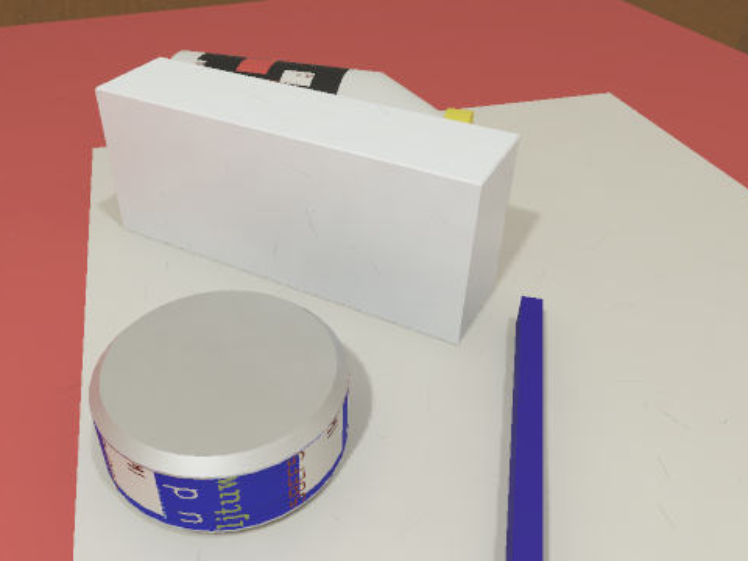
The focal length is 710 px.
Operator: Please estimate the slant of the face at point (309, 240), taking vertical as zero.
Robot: 0 degrees
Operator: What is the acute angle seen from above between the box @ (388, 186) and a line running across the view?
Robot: 26 degrees
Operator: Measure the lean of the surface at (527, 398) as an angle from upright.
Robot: 90 degrees
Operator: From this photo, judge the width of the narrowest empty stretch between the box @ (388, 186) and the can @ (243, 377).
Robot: 4.1 cm
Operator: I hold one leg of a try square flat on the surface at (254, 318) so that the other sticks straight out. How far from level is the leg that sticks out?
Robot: 90 degrees
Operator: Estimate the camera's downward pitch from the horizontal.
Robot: 37 degrees
